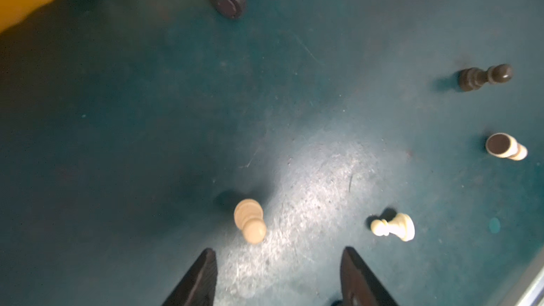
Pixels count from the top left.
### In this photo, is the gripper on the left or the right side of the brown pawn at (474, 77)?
left

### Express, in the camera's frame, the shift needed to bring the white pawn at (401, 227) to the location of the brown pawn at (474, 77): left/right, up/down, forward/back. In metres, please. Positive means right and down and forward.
0.055, -0.090, 0.011

